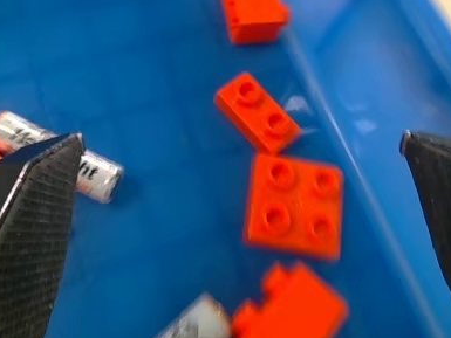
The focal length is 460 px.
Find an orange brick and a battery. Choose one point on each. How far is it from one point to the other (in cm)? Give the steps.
Orange brick: at (294, 209), depth ≈ 15.7 cm
Battery: at (9, 132), depth ≈ 15.9 cm
Offset across the image ≈ 10.1 cm
Depth offset = 15.9 - 15.7 = 0.2 cm
Distance = √(offset across the image² + depth offset²) = √(10.1² + 0.2²) = 10.1 cm
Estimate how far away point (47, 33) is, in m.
0.189
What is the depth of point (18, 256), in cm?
6.8
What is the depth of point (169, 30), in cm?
19.4
